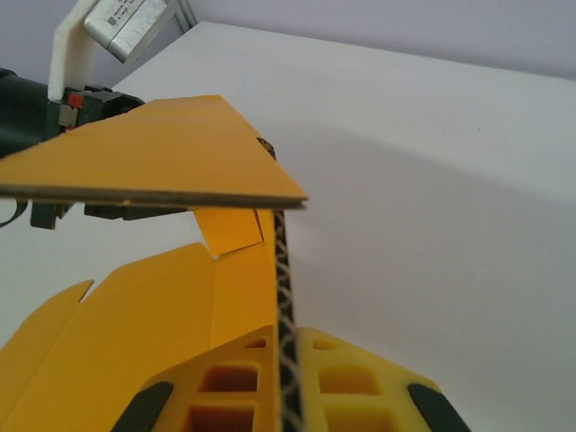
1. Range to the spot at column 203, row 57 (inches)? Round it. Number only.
25
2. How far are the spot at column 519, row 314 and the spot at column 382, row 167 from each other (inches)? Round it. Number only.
7
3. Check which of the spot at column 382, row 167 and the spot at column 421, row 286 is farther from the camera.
spot at column 382, row 167
